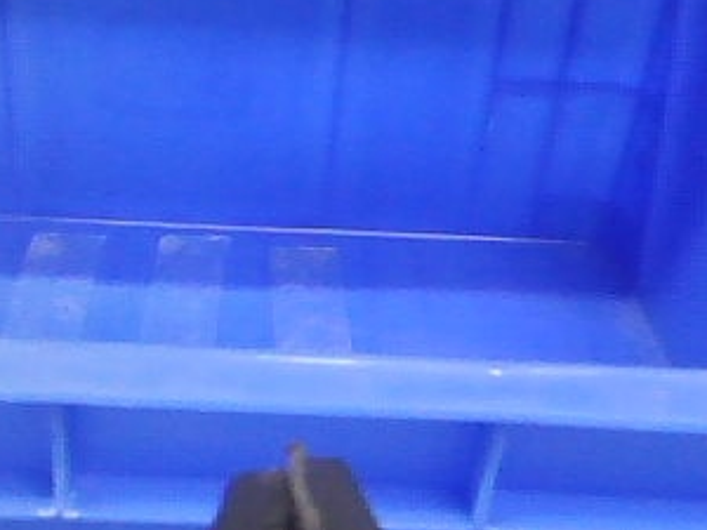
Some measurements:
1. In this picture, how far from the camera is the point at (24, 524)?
0.182 metres
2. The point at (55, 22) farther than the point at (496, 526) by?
0.259 metres
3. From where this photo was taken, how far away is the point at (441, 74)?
0.463 metres
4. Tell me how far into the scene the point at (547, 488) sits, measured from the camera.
0.186 metres
